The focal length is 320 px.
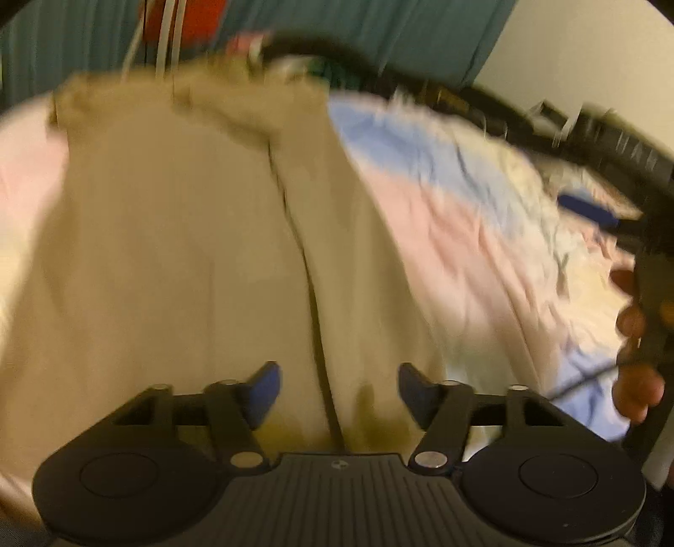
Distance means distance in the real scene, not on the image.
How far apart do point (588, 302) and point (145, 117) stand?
2.459ft

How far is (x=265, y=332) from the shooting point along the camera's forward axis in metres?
0.202

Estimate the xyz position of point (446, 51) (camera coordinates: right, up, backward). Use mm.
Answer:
(622, 1463, -1409)

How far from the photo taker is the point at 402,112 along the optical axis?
60.7 centimetres

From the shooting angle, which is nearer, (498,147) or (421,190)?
(421,190)

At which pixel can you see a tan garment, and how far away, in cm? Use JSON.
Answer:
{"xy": [168, 252], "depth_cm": 21.4}

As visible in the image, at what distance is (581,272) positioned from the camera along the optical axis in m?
0.463

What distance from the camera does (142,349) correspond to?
16.4 cm

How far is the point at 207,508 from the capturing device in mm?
44

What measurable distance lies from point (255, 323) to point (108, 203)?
0.629 ft

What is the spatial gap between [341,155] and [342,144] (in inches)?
1.34

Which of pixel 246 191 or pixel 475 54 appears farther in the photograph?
pixel 475 54

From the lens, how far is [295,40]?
89.7 centimetres

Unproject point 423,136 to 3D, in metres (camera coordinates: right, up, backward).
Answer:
(0.162, 0.315, -0.566)

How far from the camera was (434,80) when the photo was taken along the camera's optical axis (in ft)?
5.140

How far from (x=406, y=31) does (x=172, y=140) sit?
1.676 metres

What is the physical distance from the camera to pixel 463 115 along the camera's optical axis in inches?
42.01

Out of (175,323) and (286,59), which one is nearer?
(175,323)
